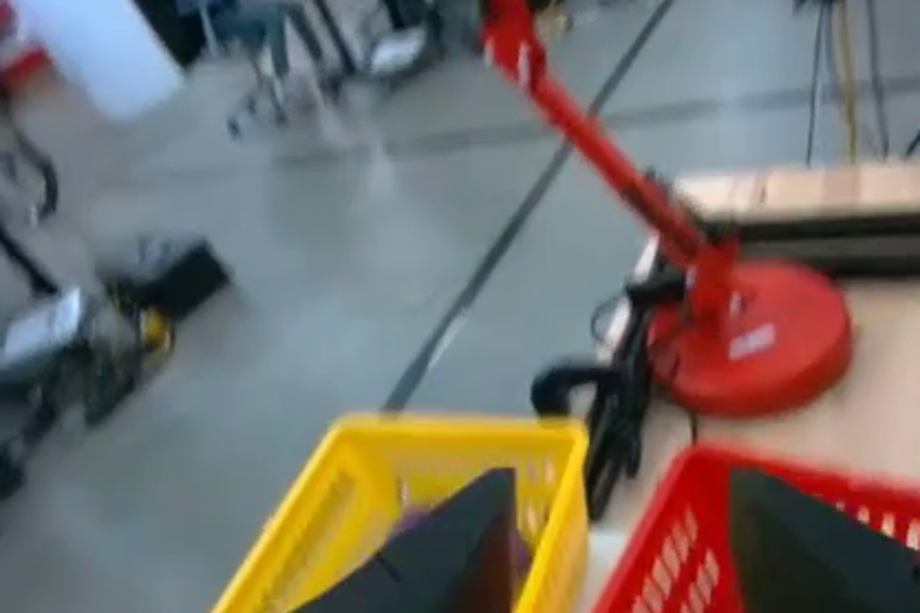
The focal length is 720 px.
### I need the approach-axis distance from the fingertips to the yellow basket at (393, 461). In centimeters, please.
Approximately 16.2cm.

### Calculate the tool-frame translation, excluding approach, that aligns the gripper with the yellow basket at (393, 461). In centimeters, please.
7.8cm left / 7.8cm down.

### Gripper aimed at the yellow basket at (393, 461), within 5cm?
No.

